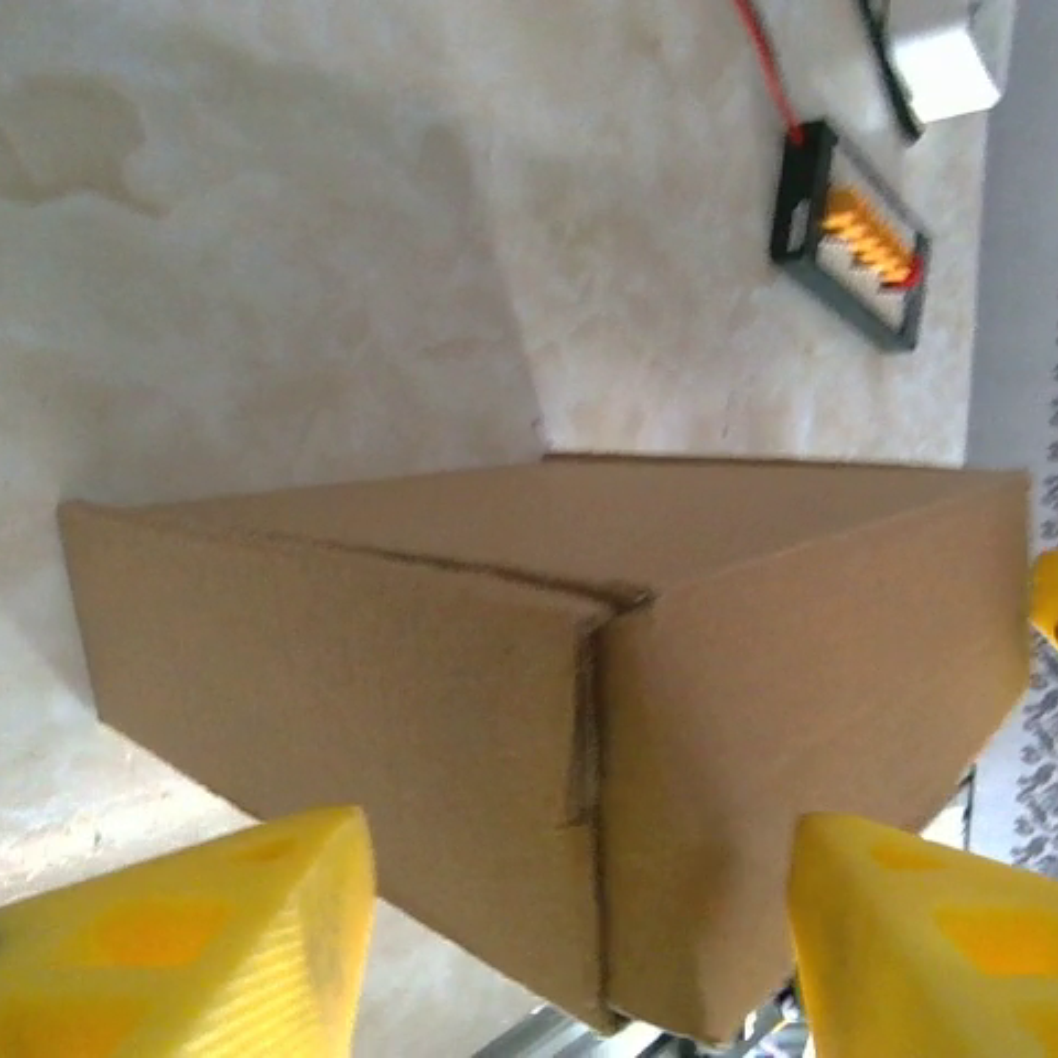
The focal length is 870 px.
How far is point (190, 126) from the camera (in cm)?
19.9
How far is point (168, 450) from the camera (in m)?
0.203
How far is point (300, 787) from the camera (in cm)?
13.6
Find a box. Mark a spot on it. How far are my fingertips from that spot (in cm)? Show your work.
Where the fingertips would meet: at (581, 852), depth: about 9.4 cm
Box: at (580, 677), depth: about 8.8 cm
Forward = object depth - fingertip depth = 8.8 - 9.4 = -0.6 cm
Right of the fingertips: about 0.0 cm
Down from the fingertips: about -2.0 cm
Straight-line distance = sqrt(forward^2 + right^2 + down^2) = sqrt((-0.6)^2 + 0.0^2 + (-2.0)^2) = 2.1 cm
